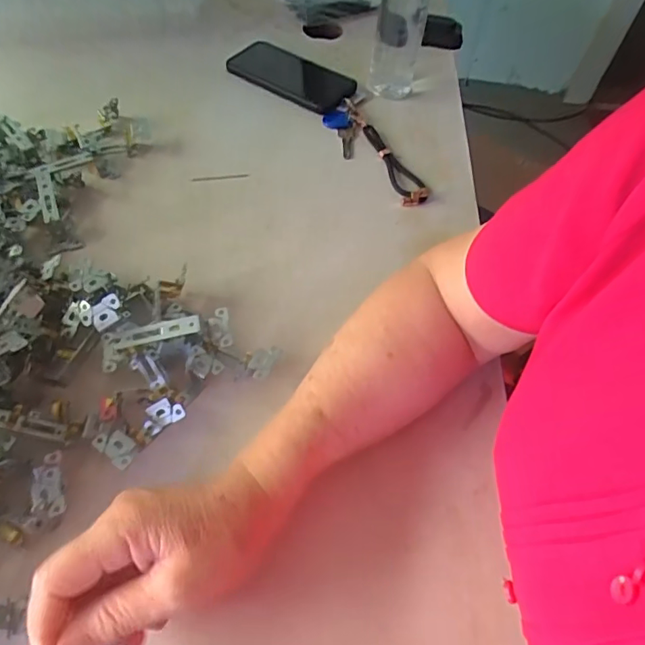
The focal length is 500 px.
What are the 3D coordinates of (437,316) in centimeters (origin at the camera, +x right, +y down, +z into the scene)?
(8.6, -0.5, 37.8)

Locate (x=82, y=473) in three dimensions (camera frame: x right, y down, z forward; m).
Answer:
(-0.173, 0.109, 0.360)

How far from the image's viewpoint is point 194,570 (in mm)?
264

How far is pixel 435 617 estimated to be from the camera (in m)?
0.33

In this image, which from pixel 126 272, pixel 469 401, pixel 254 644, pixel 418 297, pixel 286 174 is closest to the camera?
pixel 254 644

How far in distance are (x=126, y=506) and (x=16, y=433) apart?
0.435 ft

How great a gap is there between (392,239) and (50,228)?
332mm

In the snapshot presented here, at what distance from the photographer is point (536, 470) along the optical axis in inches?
10.37

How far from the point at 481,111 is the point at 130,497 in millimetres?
2171

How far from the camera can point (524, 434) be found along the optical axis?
0.28 m

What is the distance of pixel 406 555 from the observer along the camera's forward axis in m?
0.34

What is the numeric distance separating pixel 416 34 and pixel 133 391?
0.53 meters

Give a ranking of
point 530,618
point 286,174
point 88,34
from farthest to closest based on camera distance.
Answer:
1. point 88,34
2. point 286,174
3. point 530,618

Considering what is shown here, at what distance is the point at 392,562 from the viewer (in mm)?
342

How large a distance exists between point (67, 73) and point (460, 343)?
2.207 feet

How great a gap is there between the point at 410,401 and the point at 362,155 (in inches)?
13.26

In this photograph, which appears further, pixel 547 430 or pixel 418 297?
pixel 418 297

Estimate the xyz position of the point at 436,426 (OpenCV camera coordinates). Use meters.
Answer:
(0.090, 0.082, 0.399)

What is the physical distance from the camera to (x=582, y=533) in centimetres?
23.9

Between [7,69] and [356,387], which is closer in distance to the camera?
[356,387]

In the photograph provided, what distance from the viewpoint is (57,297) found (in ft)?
1.40

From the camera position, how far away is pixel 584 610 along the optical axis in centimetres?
22.9

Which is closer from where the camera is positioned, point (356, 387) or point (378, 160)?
point (356, 387)
